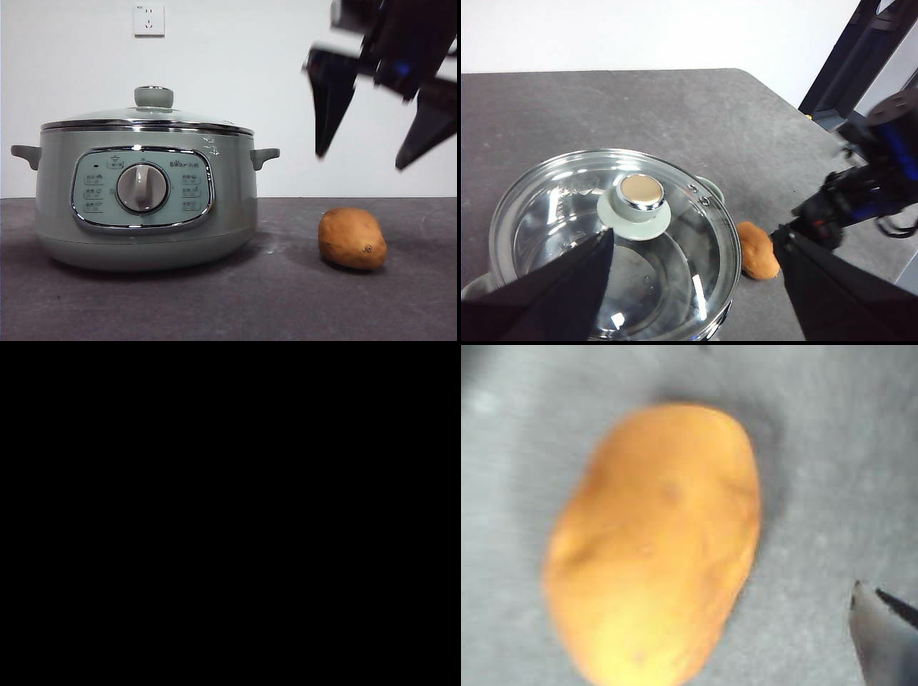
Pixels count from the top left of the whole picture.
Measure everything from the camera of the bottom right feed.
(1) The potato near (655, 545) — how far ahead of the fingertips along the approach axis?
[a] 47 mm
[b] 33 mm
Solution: a
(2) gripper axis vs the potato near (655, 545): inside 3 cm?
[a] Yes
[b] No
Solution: a
